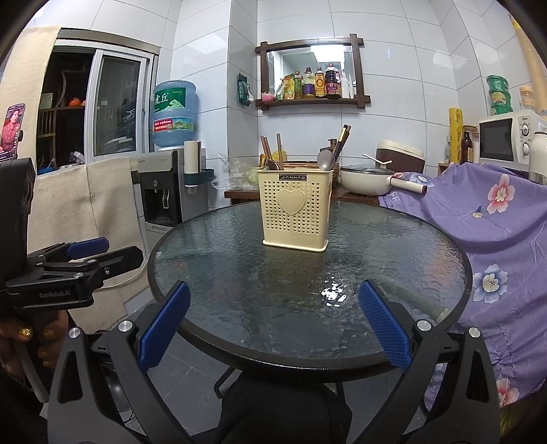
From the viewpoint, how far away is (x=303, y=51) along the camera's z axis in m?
1.14

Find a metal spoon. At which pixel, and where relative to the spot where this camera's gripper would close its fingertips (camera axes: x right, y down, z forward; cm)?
(325, 159), offset (9.9, -15.3, 25.2)

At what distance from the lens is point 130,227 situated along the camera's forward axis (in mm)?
1048

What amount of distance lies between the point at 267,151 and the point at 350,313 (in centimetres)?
37.1

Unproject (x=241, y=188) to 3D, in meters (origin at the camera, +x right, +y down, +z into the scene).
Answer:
(-0.171, -0.179, 1.138)

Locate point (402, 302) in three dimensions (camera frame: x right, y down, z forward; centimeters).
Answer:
(18.1, 11.5, 23.7)

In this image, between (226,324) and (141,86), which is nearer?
(226,324)

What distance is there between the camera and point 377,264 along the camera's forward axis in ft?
1.13

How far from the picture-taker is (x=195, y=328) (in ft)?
0.69

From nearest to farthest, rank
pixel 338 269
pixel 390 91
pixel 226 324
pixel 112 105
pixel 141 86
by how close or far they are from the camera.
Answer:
pixel 226 324 < pixel 338 269 < pixel 112 105 < pixel 141 86 < pixel 390 91

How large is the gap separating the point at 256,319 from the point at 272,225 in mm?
223

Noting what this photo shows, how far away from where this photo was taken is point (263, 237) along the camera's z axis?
1.620 ft

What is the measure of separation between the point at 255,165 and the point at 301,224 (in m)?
1.14

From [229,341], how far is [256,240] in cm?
28.9

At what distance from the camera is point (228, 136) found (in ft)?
3.63

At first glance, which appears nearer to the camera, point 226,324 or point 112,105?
point 226,324

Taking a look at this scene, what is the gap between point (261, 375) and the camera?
17.3 centimetres

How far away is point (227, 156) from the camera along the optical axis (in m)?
1.13
